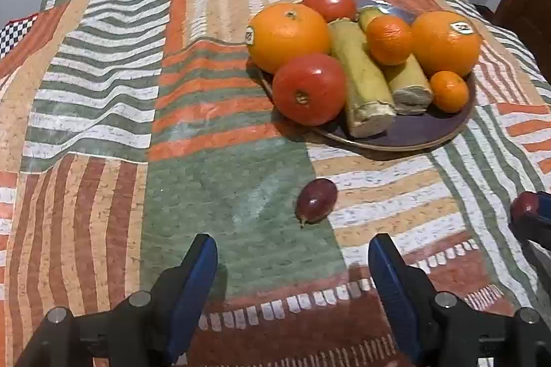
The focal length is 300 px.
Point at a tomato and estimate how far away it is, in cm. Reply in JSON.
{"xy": [308, 88], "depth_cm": 17.2}
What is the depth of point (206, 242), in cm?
10.8
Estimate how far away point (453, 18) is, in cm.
20.8
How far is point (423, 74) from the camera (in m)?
0.213
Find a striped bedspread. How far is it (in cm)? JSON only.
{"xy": [113, 130], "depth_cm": 19.4}
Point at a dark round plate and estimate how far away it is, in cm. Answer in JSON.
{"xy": [429, 130], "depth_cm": 21.0}
